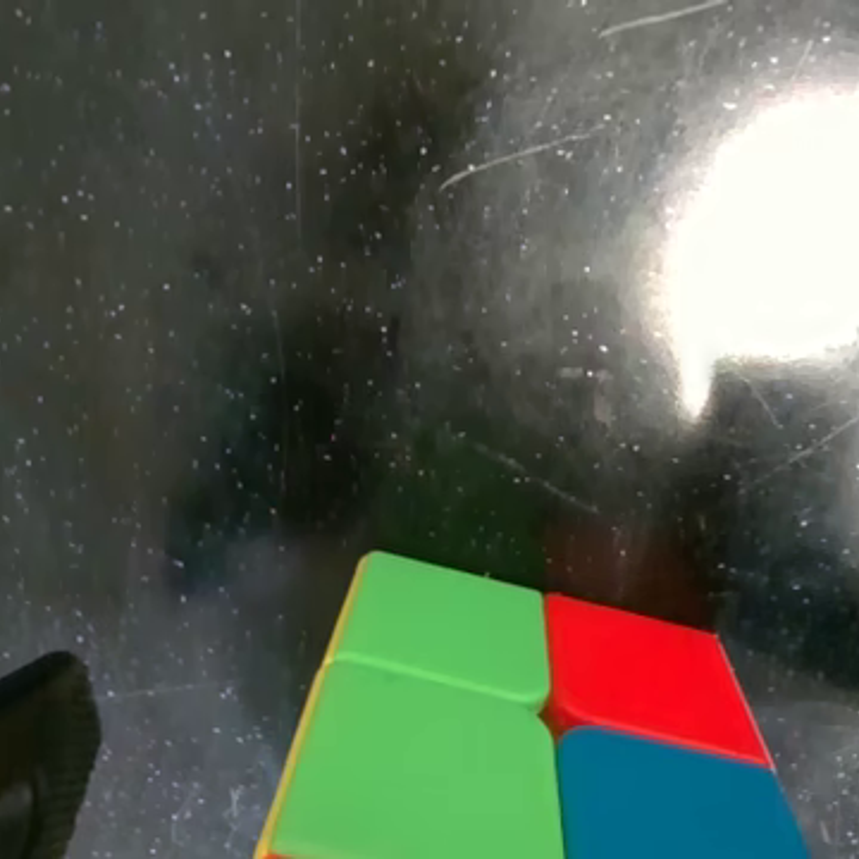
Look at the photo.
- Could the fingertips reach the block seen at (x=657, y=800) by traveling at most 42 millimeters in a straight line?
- Yes
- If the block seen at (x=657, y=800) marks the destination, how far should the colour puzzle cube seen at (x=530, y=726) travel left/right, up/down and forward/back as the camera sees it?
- 12 millimeters right, 6 millimeters down, 5 millimeters back
